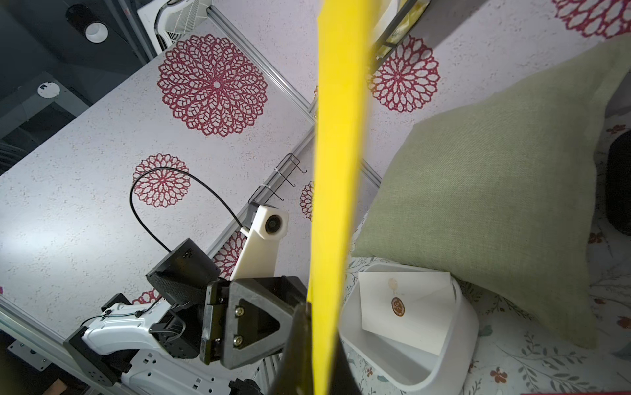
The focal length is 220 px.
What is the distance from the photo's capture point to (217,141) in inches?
32.24

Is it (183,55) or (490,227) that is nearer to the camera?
(490,227)

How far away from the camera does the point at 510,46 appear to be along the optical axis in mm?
417

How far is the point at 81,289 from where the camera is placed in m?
0.653

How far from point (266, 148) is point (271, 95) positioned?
208 mm

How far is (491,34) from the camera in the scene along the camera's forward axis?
423 mm

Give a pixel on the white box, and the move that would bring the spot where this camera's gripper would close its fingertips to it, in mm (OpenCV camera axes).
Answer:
(456, 345), offset (187, 134, 192)

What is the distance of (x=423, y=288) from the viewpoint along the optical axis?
14.10 inches

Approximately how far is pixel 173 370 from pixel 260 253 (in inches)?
14.51

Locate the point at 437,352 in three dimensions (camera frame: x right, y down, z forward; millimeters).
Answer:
(187, 221, 330)

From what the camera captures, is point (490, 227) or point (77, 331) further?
point (77, 331)

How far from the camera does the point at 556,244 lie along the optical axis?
0.774 ft

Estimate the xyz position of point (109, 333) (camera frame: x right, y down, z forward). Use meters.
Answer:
(-0.312, 0.200, 0.338)

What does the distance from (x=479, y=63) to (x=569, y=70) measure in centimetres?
17.1

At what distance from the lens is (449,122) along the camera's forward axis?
46.1 centimetres

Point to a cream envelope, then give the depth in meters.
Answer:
(409, 308), 0.377 meters

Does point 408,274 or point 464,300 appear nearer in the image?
point 464,300

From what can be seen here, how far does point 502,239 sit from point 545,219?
0.151 ft

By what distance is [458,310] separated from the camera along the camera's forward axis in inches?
11.46
